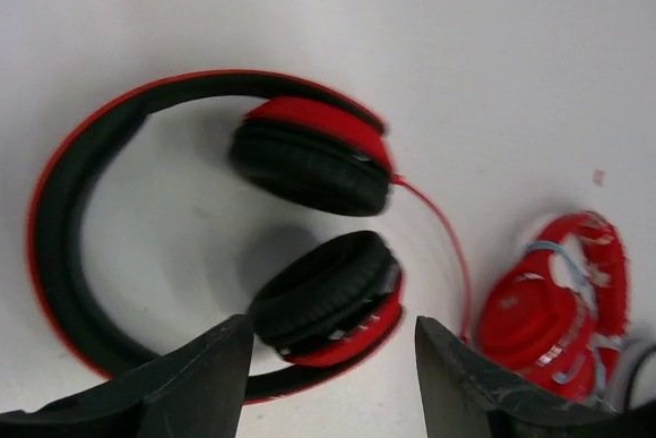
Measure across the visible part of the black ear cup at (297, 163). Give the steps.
Real size ~ 7.3 cm
Edge pixels: (233, 142), (387, 194)
Apparent size = sqrt((387 - 233)**2 + (194 - 142)**2) = 163 px
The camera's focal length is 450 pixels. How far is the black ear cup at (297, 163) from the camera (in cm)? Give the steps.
Distance from the camera = focal length * real size / apparent size = 450 * 7.3 / 163 = 20.2 cm
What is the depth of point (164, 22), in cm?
22.9
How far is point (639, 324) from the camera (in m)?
0.441
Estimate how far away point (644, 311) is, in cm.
44.2
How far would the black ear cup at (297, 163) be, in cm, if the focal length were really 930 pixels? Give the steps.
Distance from the camera = focal length * real size / apparent size = 930 * 7.3 / 163 = 41.7 cm
